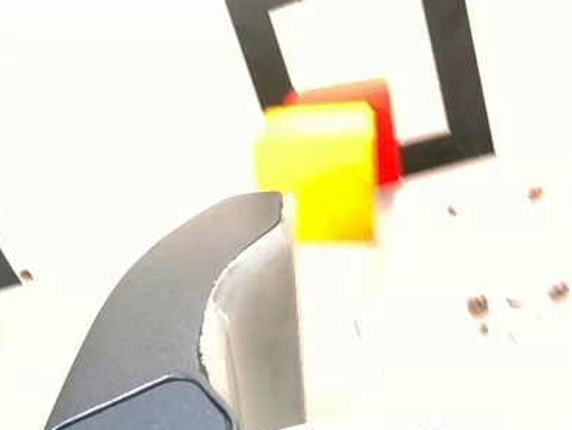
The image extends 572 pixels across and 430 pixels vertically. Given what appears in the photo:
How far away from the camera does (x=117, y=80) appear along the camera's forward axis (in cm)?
26.9

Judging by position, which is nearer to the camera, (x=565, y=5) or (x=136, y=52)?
(x=565, y=5)

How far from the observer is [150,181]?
11.29 inches

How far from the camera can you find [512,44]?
0.779 ft

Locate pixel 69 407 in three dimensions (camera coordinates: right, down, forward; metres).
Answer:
(-0.027, 0.024, 0.069)

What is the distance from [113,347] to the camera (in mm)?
77

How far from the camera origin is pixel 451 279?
0.283m

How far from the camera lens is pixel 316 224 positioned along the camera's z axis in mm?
188

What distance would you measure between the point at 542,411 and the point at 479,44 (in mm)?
203

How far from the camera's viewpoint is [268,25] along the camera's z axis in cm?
24.9

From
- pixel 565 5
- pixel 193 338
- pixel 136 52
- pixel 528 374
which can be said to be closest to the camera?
pixel 193 338

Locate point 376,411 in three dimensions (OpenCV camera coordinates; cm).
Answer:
(5.3, 11.5, 32.2)

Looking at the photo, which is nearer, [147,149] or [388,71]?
[388,71]

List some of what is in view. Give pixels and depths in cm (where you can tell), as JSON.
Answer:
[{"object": "yellow cube", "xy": [319, 170], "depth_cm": 18.4}, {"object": "red cube", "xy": [379, 137]}]

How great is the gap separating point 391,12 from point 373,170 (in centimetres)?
9.2

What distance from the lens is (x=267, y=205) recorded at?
0.103 meters

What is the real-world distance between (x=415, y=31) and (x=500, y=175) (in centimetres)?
7.6

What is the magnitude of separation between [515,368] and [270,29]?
21.4cm
